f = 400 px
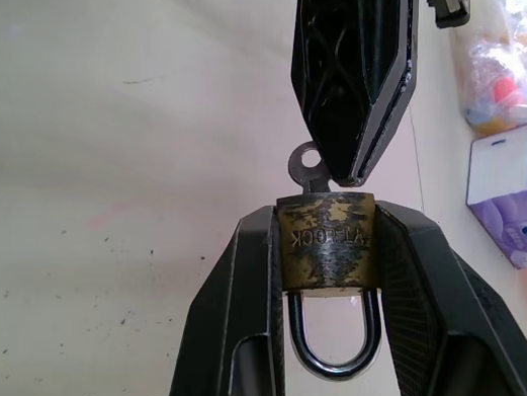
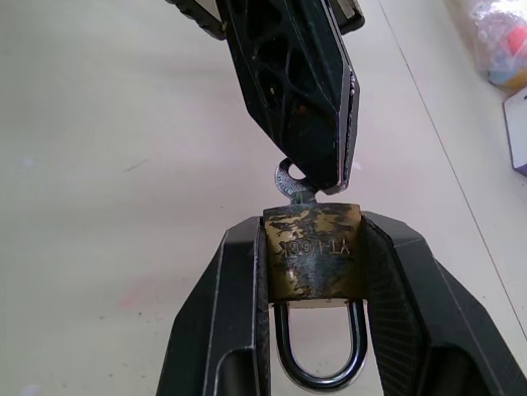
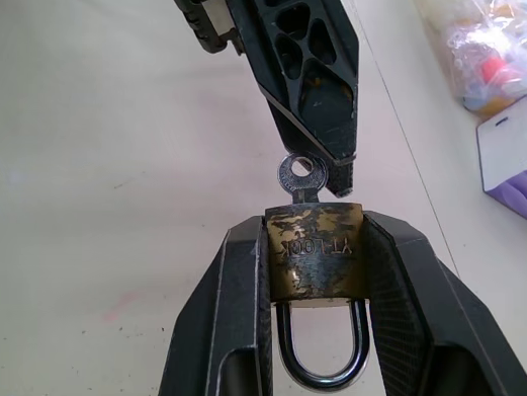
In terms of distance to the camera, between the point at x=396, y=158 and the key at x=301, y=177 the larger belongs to the point at x=396, y=158.
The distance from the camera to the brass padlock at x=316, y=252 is 3.7 in.
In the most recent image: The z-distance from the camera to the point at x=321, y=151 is 4.2 in.
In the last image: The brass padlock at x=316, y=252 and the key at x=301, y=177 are 0.9 in apart.
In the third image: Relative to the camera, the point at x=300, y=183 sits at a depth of 4.2 in.
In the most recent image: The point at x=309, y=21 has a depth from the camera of 3.9 in.
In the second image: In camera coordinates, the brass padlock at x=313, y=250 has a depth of 3.6 in.
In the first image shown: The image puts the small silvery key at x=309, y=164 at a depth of 4.3 in.
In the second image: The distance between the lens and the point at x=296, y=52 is 3.9 in.
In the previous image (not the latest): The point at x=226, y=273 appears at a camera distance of 2.9 in.
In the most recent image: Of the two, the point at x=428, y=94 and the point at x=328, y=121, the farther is the point at x=428, y=94.
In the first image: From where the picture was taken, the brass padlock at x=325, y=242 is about 3.5 in away.
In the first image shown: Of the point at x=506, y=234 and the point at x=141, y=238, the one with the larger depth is the point at x=506, y=234.
